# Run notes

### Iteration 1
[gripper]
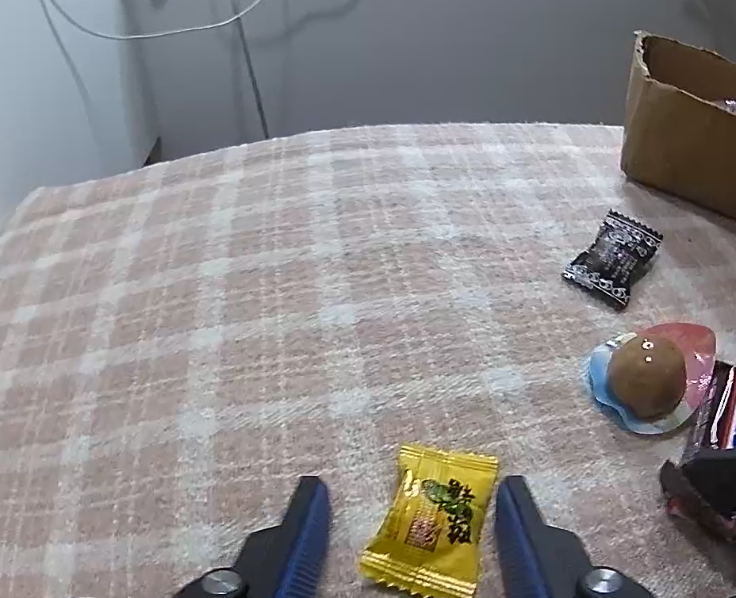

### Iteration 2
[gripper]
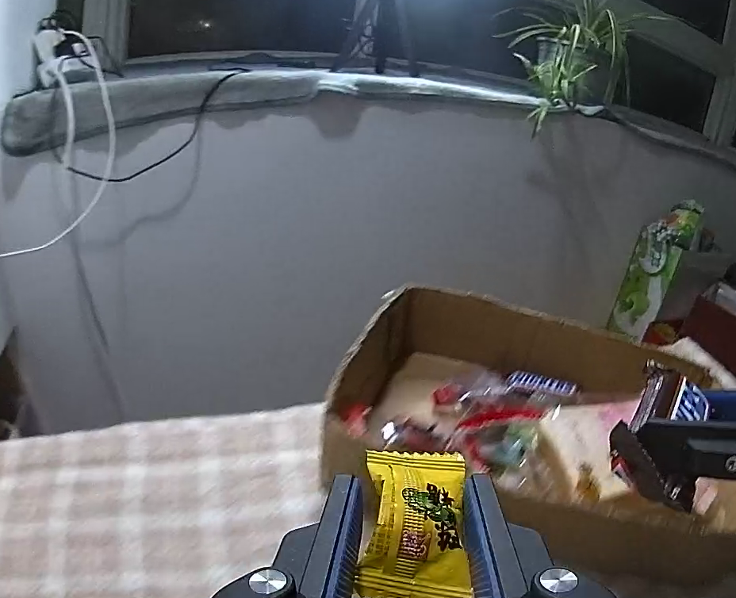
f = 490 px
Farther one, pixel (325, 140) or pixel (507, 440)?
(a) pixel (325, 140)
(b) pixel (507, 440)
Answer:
a
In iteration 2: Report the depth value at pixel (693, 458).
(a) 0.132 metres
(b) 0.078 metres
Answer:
a
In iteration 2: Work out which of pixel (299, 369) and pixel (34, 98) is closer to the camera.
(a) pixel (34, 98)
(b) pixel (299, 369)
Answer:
a
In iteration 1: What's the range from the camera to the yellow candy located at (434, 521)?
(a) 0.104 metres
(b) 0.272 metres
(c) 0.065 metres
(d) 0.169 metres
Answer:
a
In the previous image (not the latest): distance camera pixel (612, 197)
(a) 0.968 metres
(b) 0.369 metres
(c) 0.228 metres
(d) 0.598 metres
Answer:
c
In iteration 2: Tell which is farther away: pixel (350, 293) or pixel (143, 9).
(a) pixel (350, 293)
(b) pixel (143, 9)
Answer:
b
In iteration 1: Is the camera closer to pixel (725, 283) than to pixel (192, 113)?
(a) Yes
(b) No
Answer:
a
